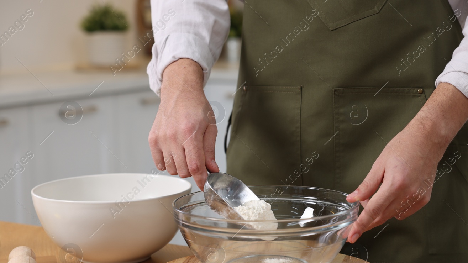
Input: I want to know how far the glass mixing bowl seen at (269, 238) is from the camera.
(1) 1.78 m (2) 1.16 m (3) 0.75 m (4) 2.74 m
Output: (2)
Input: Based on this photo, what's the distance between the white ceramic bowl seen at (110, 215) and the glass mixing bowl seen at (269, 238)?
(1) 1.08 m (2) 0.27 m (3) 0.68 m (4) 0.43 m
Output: (2)
